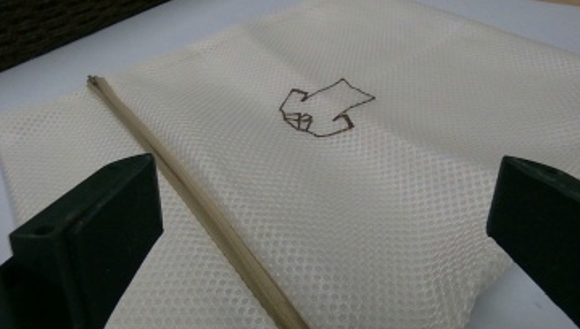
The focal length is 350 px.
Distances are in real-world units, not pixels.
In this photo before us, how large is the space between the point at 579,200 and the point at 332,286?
107 millimetres

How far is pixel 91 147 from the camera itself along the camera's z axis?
23.1 centimetres

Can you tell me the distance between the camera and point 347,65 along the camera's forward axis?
0.928 ft

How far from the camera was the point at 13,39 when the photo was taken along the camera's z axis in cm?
31.4

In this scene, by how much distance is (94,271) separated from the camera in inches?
2.62

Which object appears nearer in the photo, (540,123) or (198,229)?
(198,229)

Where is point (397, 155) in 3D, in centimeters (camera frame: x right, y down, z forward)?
(6.4, -0.5, 21.0)

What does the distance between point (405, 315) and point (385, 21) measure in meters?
0.273

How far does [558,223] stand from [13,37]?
410 mm

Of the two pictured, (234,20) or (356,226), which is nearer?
(356,226)

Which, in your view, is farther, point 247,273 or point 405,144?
point 405,144

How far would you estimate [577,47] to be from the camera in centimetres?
28.8

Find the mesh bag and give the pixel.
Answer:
(403,171)

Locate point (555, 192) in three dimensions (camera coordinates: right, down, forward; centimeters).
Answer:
(5.7, 0.6, 7.5)

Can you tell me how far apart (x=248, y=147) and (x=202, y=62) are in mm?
123

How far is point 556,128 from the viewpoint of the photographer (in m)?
0.221

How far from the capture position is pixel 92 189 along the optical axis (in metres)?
0.073

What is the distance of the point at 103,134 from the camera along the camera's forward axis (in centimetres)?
23.9
